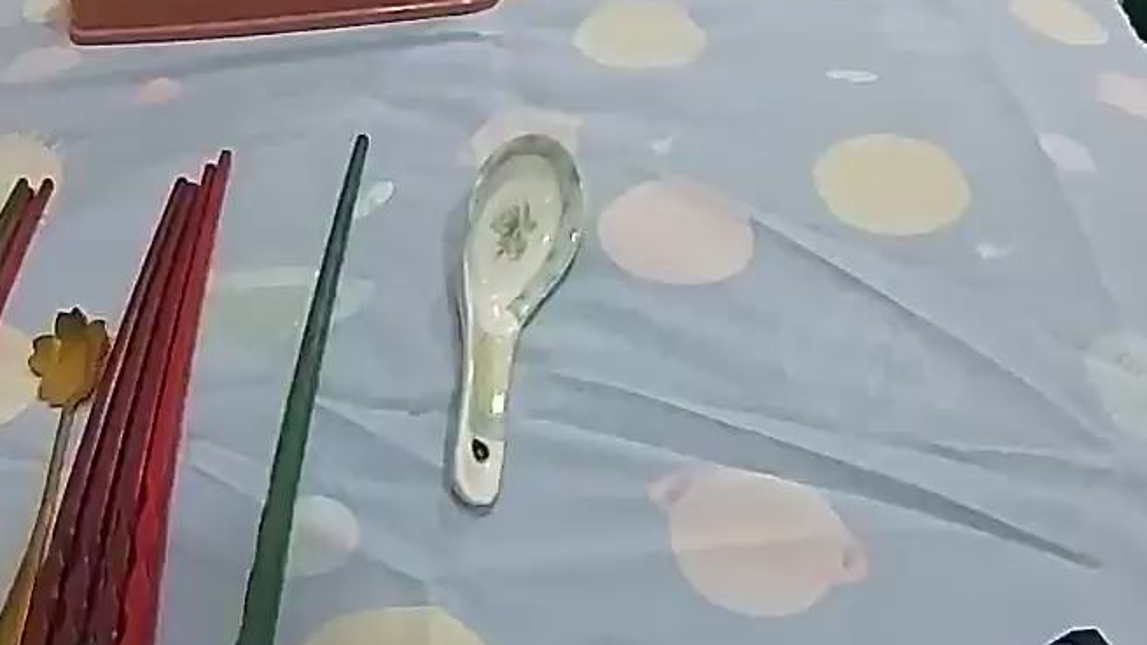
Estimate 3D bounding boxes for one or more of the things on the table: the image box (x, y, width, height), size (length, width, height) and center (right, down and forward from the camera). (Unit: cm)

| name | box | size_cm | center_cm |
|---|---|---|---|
| white ceramic spoon | [449, 135, 135, 374] | [11.9, 3.0, 1.8] | [-2.2, -0.6, 29.7] |

